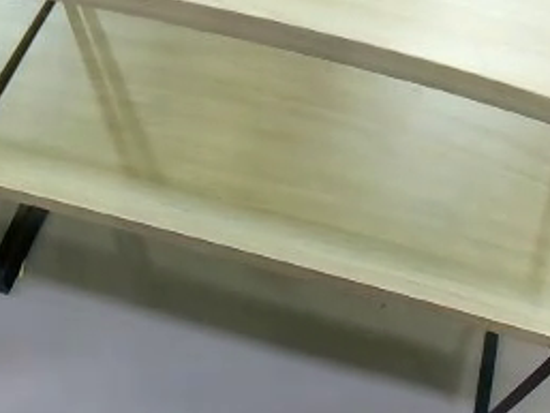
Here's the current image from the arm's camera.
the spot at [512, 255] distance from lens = 48 centimeters.
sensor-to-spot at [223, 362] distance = 58 centimeters.
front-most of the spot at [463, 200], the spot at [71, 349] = The spot at [463, 200].
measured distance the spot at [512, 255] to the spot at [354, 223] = 10 centimeters.
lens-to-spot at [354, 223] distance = 47 centimeters.
